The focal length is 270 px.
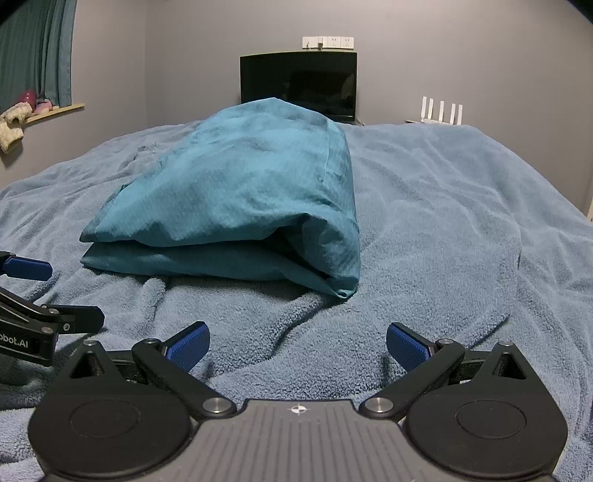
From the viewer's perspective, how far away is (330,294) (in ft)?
0.683

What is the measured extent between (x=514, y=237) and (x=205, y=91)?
2.395 metres

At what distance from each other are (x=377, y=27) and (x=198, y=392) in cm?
217.2

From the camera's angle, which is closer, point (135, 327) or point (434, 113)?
point (135, 327)

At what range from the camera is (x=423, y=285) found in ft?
0.699

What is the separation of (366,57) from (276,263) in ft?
6.449

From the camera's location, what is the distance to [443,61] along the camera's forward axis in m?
1.346

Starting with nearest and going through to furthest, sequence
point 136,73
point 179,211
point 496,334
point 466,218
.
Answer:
point 496,334 < point 179,211 < point 466,218 < point 136,73

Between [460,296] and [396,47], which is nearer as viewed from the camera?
[460,296]

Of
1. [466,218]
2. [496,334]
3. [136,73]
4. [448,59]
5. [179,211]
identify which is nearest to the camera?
[496,334]

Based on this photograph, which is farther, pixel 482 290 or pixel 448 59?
pixel 448 59

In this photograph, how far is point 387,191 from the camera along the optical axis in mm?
379

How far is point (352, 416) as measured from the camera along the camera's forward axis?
0.178 ft

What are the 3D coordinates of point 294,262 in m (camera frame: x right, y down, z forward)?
(-0.004, 0.002, 0.215)

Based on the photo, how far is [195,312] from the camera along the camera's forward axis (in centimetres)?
19.9

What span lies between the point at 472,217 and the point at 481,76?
1901 mm

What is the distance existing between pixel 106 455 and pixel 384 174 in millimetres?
468

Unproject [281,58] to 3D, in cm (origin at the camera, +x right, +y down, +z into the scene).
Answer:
(-12.4, -137.3, 152.8)

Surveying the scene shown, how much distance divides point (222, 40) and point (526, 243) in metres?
2.412

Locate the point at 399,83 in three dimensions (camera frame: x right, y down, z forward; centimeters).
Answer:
(68.8, -121.0, 153.4)

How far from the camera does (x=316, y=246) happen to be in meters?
0.203

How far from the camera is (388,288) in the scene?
0.705 feet

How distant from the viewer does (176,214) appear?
0.213 m
